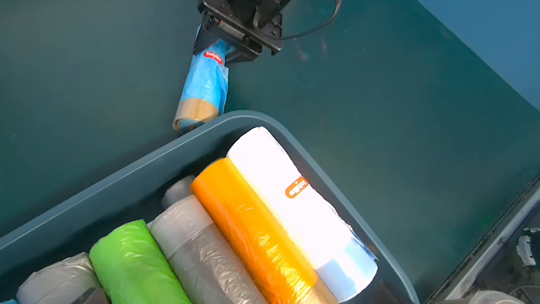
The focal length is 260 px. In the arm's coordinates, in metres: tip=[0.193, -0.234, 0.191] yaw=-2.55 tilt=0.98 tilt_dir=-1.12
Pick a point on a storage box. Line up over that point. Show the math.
Storage box: pixel (110, 181)
Going straight down, the gripper lands at: (207, 289)
Error right in the image ~ -0.080 m
Error up in the image ~ 0.072 m
Image right, in the arm's axes = (cos(yaw), sin(yaw)) = (cos(-2.55), sin(-2.55)) = (-0.830, -0.558)
Image up, in the arm's axes = (-sin(yaw), cos(yaw)) = (0.558, -0.830)
Move = error right * image right + error up * image up = -0.080 * (-0.830, -0.558) + 0.072 * (0.558, -0.830) = (0.107, -0.015) m
Goal = tip + move = (0.193, -0.234) + (0.107, -0.015) = (0.300, -0.249) m
Length of the move = sqrt(0.107**2 + (-0.015)**2) = 0.108 m
Lined up before the move (within 0.02 m)? 0.108 >= 0.02, so no
